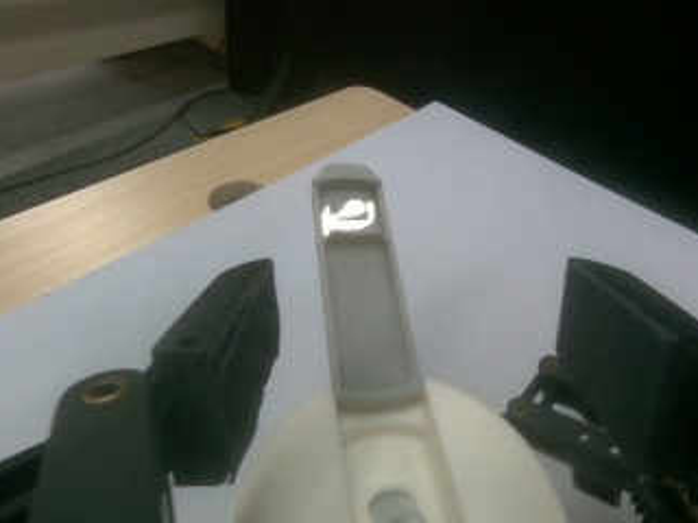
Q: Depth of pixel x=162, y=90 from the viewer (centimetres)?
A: 179.8
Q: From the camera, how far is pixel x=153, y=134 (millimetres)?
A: 1606
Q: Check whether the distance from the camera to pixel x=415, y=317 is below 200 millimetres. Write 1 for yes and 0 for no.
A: 0
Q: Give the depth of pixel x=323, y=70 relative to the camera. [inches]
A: 45.3
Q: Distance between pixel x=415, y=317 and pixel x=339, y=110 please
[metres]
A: 0.294
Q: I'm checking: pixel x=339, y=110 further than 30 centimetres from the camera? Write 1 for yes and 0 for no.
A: 1
